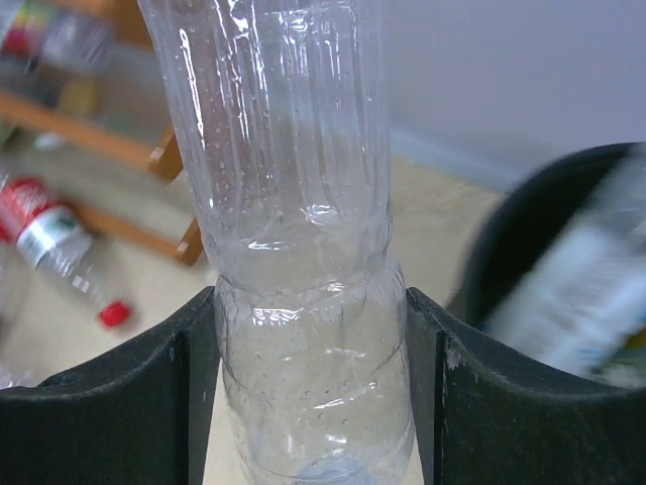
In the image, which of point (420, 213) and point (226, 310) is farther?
point (420, 213)

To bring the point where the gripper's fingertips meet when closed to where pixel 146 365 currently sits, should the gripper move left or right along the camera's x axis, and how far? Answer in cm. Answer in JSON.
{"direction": "left", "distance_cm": 3.0}

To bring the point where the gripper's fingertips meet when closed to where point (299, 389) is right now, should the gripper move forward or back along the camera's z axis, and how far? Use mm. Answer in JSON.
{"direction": "back", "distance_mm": 23}

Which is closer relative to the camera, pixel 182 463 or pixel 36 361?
pixel 182 463

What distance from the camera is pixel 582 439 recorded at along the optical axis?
5.2 centimetres

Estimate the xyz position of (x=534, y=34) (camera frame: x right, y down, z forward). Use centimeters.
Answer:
(18.4, -18.0, 37.9)

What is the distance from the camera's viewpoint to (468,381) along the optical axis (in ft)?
0.273

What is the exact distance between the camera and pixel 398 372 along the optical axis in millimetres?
126

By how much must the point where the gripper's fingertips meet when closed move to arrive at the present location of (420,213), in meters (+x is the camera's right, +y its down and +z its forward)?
(0.124, -0.054, 0.395)

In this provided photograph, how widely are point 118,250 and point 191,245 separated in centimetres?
10.8

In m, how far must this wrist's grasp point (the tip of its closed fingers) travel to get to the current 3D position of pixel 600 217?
0.186

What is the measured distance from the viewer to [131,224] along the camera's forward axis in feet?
1.707

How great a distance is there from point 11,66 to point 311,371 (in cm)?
48.1

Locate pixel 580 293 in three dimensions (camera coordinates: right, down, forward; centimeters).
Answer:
(14.4, 2.8, 24.3)

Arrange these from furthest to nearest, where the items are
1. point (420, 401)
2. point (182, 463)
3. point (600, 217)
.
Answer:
1. point (600, 217)
2. point (420, 401)
3. point (182, 463)

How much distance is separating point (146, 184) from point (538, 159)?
48.6 centimetres

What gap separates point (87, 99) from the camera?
18.91 inches

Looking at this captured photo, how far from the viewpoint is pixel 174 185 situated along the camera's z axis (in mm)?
562

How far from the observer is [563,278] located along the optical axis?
250mm

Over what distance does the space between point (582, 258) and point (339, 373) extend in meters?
0.187

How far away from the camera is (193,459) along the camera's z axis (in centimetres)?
10.7

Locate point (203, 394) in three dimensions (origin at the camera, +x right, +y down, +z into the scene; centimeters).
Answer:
(-3.3, 4.1, 11.7)

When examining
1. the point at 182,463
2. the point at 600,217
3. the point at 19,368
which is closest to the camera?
the point at 182,463

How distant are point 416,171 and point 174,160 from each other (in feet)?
1.014

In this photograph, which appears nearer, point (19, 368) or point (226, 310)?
point (226, 310)

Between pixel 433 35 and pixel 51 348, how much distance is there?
52.8 cm

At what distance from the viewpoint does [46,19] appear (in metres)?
0.419
